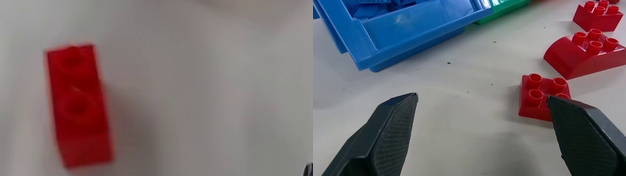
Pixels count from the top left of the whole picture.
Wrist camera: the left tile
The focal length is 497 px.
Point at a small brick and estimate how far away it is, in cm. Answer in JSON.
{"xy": [79, 104], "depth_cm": 15.1}
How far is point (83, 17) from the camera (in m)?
0.19
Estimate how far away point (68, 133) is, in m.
0.15
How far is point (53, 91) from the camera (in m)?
0.15
